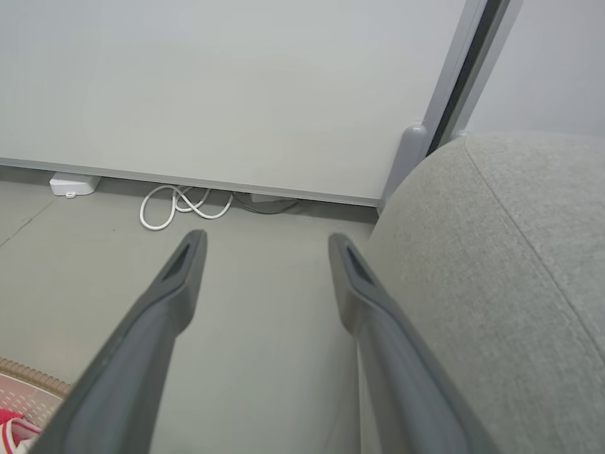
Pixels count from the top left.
Locate a white panel with one point. Not visible? Then just say "n/a". <184, 82>
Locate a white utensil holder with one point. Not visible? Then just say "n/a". n/a
Which is nearer to us in this shot, the spot at <261, 393> or the spot at <595, 157>? the spot at <595, 157>
At which pixel can you see the seat, and how far away, in centimeters? Not visible? Then just say "n/a". <531, 252>, 17.4 cm
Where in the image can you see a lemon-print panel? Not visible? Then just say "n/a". n/a
what's the gap in depth from the spot at <387, 222> to the spot at <329, 404>
In centimeters, please. about 7.7 cm
